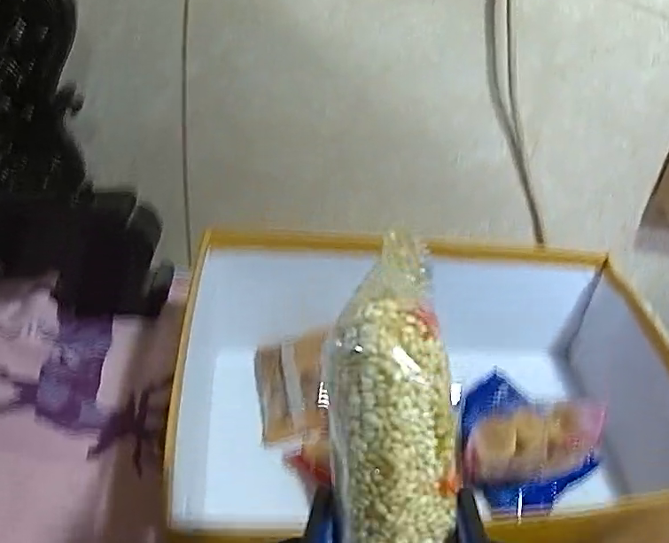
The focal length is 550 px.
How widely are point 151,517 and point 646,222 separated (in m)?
0.56

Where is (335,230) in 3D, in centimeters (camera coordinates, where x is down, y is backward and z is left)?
(-4.0, -53.1, -0.1)

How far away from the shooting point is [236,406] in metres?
0.40

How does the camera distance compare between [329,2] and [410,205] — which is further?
[410,205]

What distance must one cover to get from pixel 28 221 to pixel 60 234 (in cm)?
3.2

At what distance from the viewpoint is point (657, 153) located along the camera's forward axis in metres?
0.48

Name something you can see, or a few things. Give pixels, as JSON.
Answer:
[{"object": "yellow box", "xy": [206, 422]}]

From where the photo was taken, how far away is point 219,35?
1.357ft

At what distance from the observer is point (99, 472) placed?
1.117 feet

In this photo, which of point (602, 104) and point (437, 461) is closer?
point (437, 461)

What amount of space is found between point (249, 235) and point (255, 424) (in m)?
0.14

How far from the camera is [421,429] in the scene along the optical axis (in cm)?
9.9

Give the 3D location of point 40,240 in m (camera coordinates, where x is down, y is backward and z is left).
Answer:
(-0.035, -0.418, 0.251)

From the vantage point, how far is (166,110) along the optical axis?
1.473ft

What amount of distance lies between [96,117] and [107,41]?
72 millimetres

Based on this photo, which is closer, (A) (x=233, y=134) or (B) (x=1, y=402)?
(B) (x=1, y=402)

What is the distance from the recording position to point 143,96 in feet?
1.44

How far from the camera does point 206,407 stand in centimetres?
36.9
